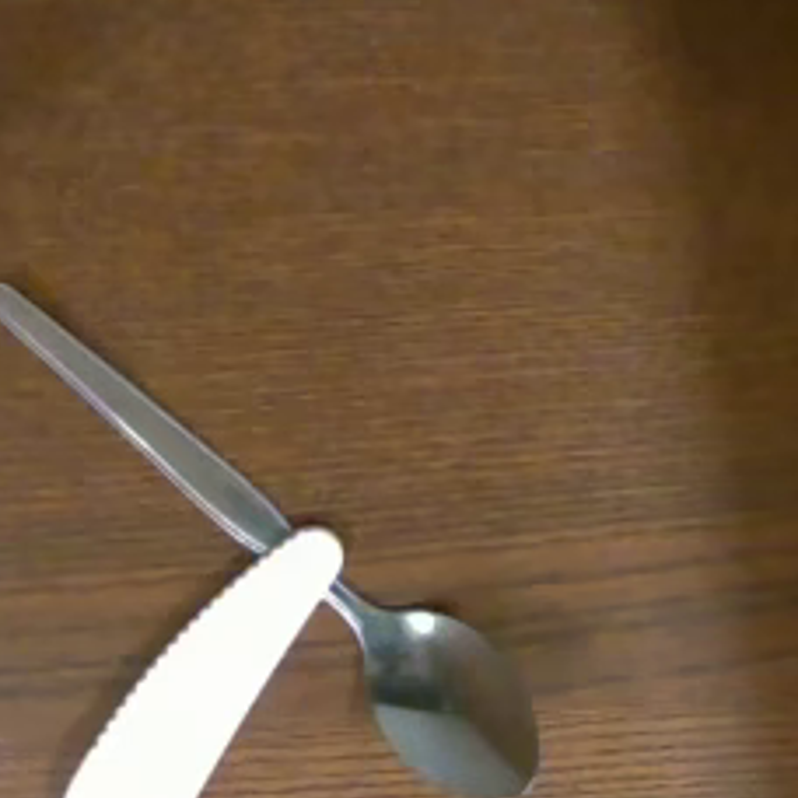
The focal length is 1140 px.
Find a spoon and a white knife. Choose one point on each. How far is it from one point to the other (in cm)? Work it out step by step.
Spoon: pixel (449, 698), depth ≈ 21.3 cm
White knife: pixel (138, 782), depth ≈ 21.6 cm
Offset across the image ≈ 6.2 cm
Depth offset = 21.6 - 21.3 = 0.3 cm
Distance = sqrt(offset across the image^2 + depth offset^2) = sqrt(6.2^2 + 0.3^2) = 6.2 cm
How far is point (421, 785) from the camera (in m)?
0.222
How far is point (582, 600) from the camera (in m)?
0.228
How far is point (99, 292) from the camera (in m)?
0.227
